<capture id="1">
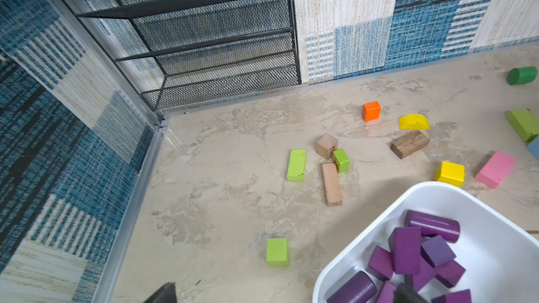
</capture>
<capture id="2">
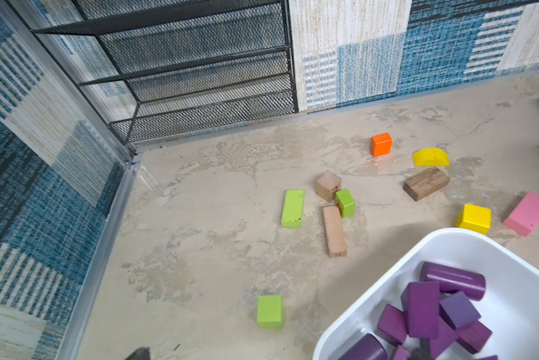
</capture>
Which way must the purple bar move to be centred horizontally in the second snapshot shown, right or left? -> left
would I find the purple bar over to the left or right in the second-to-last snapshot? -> right
